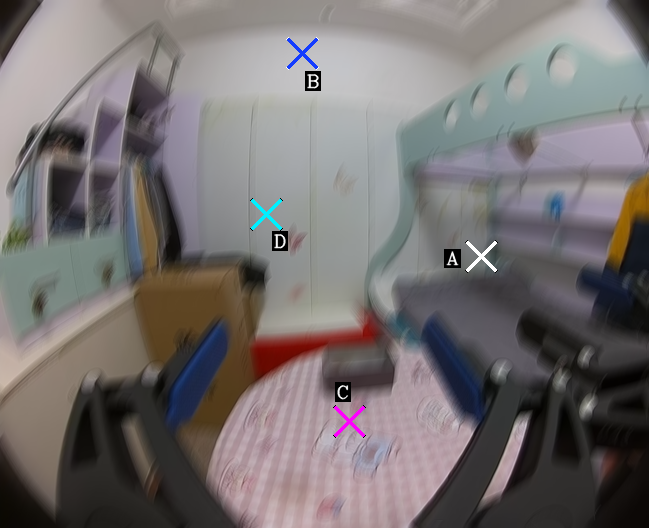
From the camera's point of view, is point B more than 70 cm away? yes
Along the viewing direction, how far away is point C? 37 cm
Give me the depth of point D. 157 cm
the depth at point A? 186 cm
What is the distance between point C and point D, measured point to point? 138 cm
